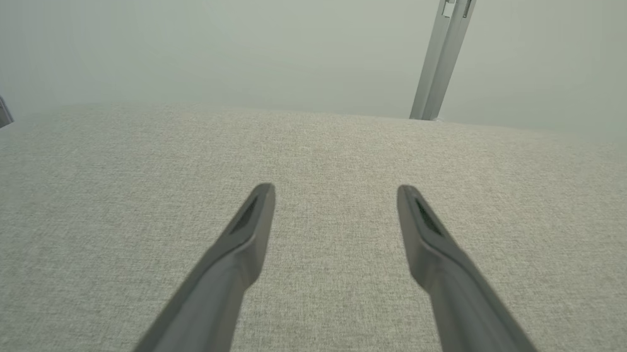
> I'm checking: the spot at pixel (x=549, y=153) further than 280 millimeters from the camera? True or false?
True.
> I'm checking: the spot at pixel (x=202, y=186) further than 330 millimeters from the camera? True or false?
False.
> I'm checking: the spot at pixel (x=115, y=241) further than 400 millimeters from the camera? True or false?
False.
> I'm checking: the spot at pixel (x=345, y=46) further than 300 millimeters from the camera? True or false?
True.
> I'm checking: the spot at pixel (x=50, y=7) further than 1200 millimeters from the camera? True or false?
False.
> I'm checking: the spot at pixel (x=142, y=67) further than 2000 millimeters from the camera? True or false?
False.
